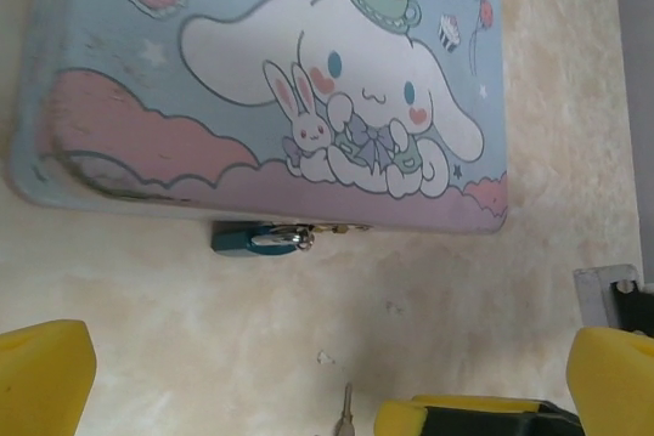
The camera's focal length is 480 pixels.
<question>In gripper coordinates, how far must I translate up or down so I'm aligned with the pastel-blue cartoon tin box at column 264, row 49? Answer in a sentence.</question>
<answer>The up/down move of the end effector in its own frame that lines it up with the pastel-blue cartoon tin box at column 264, row 49 is 4.6 centimetres up.</answer>
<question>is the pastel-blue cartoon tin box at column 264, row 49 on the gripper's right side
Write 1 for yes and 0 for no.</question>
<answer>0</answer>
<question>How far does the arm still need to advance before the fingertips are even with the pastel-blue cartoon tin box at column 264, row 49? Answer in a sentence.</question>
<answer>In the pointing direction, the distance still to close between the jaws and the pastel-blue cartoon tin box at column 264, row 49 is 5.8 centimetres.</answer>
